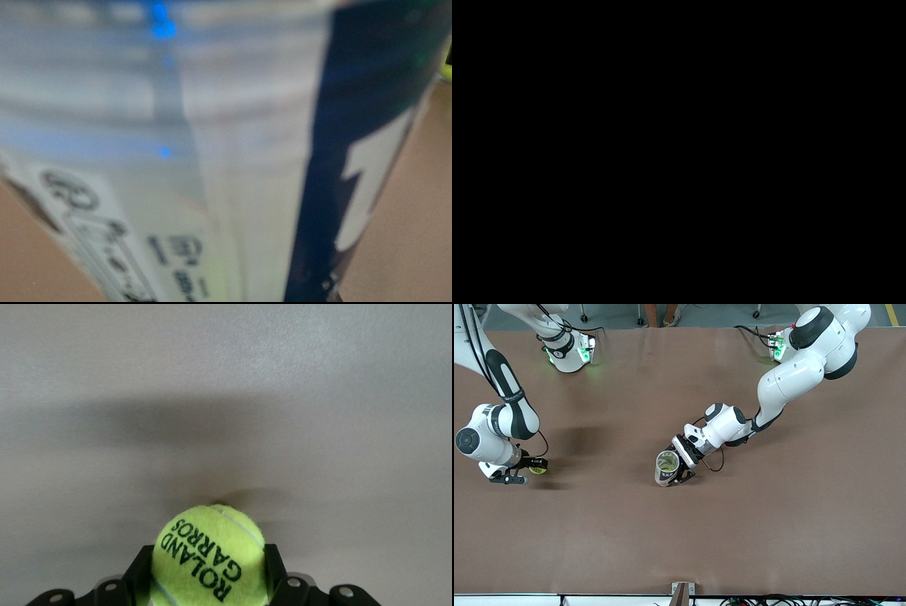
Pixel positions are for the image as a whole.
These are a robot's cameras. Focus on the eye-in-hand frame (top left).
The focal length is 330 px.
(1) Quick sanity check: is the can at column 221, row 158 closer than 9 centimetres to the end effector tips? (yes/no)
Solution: no
